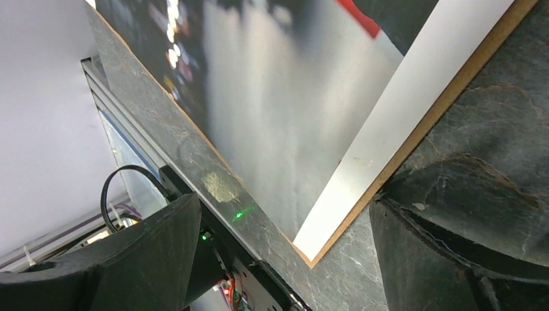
From the viewpoint of this photo, the spot at pixel (236, 73) is 19 centimeters away.
Along the optical axis, the spot at pixel (320, 235) lies beyond the spot at pixel (435, 0) by 11 centimeters.
Seen from the camera, the spot at pixel (500, 140) lies at a depth of 10 centimeters.
